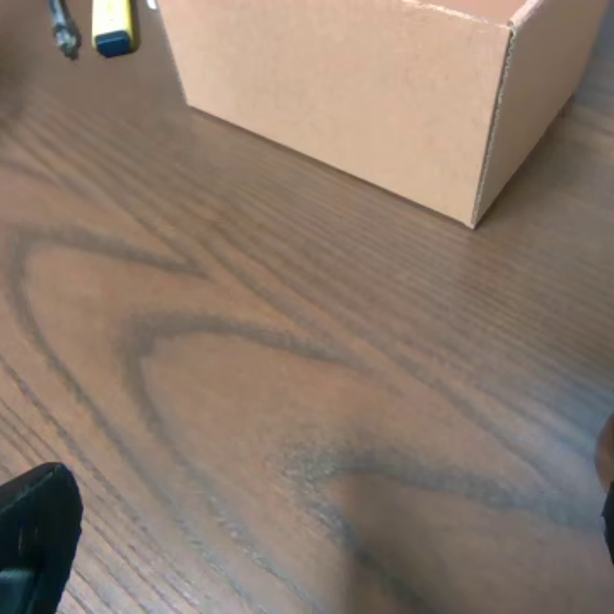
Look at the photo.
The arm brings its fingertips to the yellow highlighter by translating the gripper fourteen centimetres to the left, eight centimetres up and thirty-three centimetres forward.
